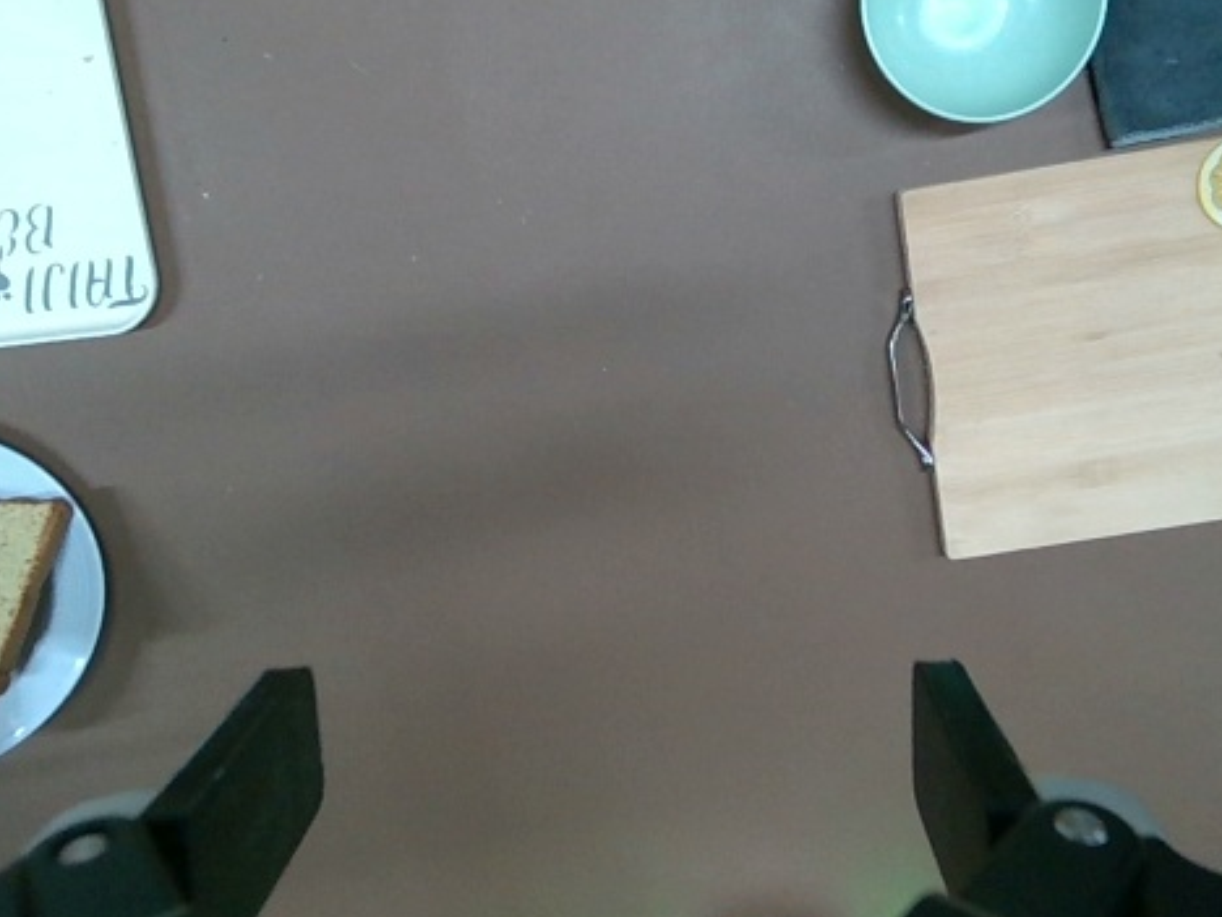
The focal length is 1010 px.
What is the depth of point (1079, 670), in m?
0.658
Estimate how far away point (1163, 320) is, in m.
0.611
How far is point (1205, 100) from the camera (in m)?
0.597
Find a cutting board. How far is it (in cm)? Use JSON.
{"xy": [1116, 346], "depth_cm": 61.5}
